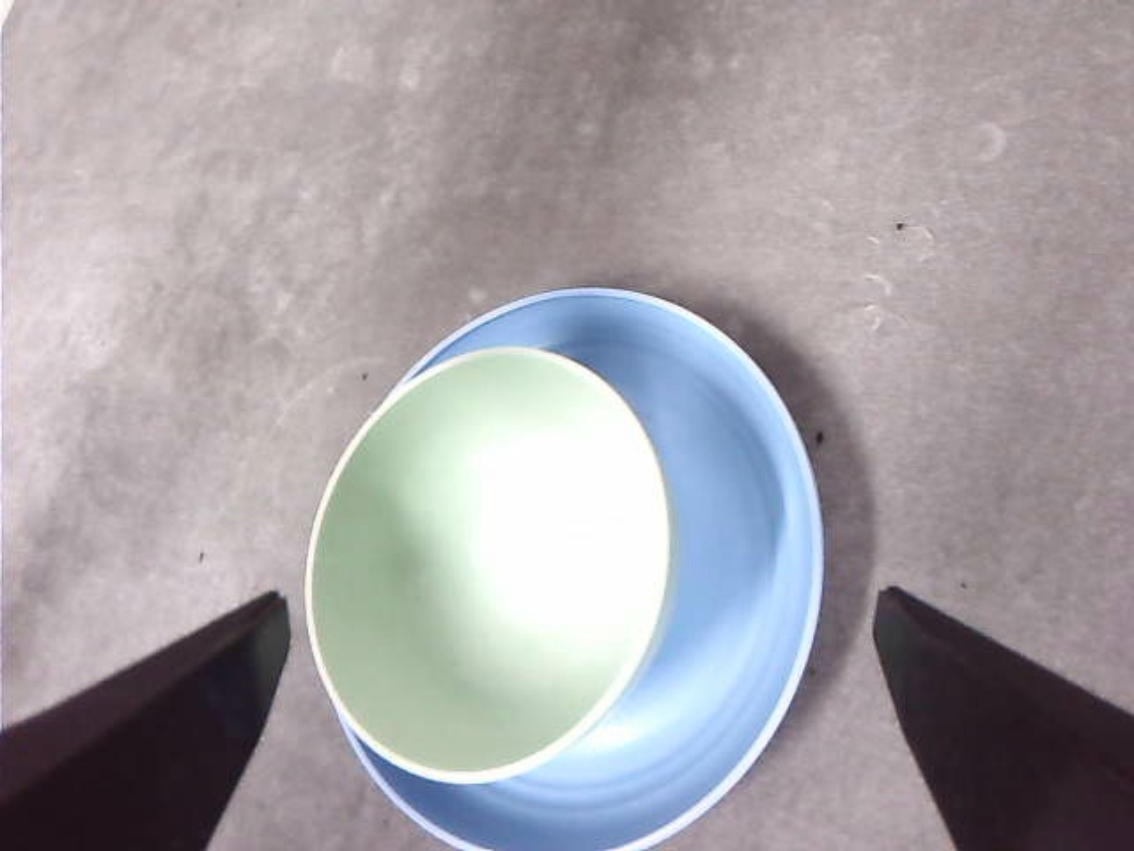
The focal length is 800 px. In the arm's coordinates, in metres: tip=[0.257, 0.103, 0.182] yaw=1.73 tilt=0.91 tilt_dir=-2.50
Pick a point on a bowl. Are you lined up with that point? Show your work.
Bowl: at (488, 559)
Where the gripper would land if lowered vertically: (840, 695)
Gap right in the image ≈ -0.108 m
Gap up in the image ≈ 0.046 m
Image right, in the arm's axes = (cos(yaw), sin(yaw)) = (cos(1.73), sin(1.73)) = (-0.159, 0.987)
Image up, in the arm's axes = (-sin(yaw), cos(yaw)) = (-0.987, -0.159)
Move = gap right × image right + gap up × image up = -0.108 × (-0.159, 0.987) + 0.046 × (-0.987, -0.159) = (-0.028, -0.114) m
Target = tip + move = (0.257, 0.103) + (-0.028, -0.114) = (0.229, -0.011) m
Length of the move = √((-0.028)² + (-0.114)²) = 0.117 m
Lined up (within 0.02 m)? 0.117 ≥ 0.02, so no
